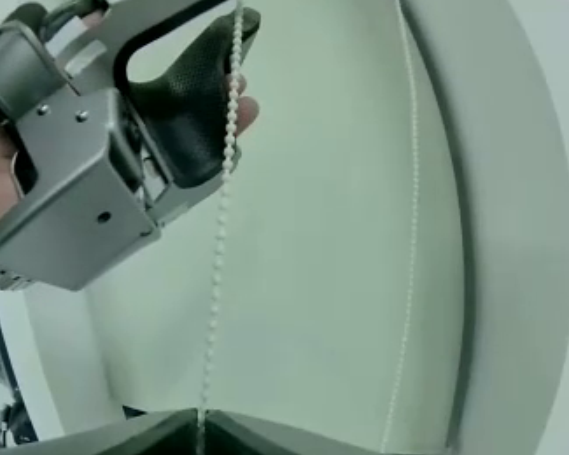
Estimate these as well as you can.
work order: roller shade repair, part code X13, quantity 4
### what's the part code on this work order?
the part code is X13.

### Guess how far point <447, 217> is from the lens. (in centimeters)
35.8

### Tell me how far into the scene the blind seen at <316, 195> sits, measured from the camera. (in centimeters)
38.8

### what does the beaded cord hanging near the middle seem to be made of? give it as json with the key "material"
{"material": "plastic"}

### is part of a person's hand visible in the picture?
yes, some fingers can be seen around the device at the upper left.

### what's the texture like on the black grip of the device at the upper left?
small raised dots

